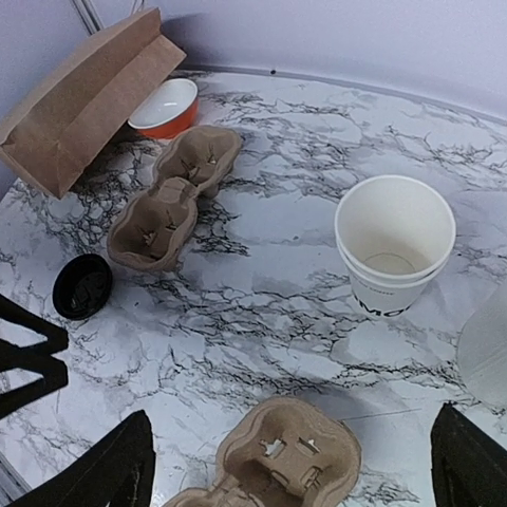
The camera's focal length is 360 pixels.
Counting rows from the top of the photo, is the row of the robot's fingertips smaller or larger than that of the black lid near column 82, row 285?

larger

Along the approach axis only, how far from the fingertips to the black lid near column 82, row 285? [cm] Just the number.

29.4

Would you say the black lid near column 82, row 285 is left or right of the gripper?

left

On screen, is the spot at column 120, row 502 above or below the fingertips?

below

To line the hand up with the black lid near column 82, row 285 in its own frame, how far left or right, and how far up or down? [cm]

26.4 left, 13.5 down

